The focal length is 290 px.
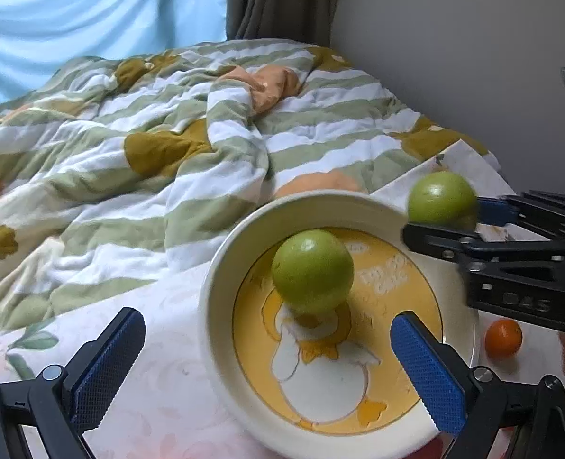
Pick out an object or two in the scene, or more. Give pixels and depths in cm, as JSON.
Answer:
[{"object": "green apple", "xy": [313, 270], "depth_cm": 17.0}, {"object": "wall", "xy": [461, 32], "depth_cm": 60.1}, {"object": "small red fruit", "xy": [421, 457], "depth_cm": 12.8}, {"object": "striped quilt", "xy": [105, 151], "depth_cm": 46.8}, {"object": "small orange", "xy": [504, 338], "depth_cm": 17.8}, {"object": "cream bowl", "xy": [219, 270], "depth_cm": 18.1}]

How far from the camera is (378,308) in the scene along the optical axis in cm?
20.7

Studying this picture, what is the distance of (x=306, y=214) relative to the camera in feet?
0.753

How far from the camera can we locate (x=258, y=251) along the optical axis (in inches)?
8.38

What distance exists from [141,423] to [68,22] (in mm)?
1321

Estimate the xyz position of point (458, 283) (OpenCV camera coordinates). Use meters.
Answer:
(0.139, 0.043, 0.199)

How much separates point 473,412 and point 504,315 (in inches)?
2.43

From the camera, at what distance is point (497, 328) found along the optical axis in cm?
18.8

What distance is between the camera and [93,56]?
2.590ft

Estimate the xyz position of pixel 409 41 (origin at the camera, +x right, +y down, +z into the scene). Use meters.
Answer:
(0.445, -0.641, 0.785)

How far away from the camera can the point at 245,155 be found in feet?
1.533

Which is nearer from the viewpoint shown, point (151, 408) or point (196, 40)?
point (151, 408)

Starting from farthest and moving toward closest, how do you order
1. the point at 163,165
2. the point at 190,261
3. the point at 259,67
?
the point at 259,67, the point at 163,165, the point at 190,261

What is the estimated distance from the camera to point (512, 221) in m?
0.152

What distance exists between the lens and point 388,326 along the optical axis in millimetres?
199

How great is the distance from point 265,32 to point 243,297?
1.252 meters

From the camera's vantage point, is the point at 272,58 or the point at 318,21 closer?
the point at 272,58

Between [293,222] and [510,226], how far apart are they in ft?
0.946
